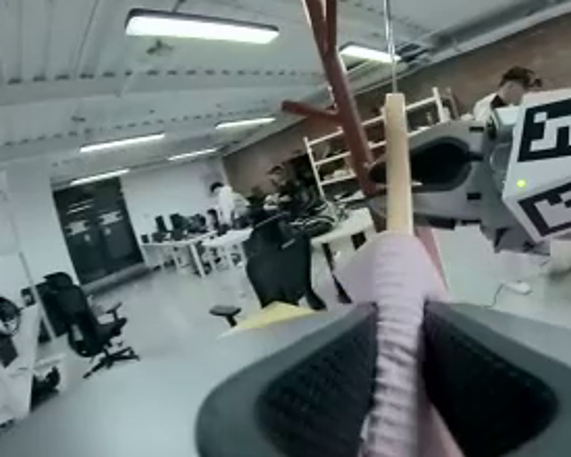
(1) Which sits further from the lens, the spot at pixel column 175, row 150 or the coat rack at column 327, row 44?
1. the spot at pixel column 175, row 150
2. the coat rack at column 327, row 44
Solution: 1.
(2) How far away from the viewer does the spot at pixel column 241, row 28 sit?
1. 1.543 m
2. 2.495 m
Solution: 2.
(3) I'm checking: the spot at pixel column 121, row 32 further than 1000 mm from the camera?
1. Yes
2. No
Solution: 1.
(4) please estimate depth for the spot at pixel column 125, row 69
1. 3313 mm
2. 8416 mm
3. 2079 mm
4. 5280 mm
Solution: 1.
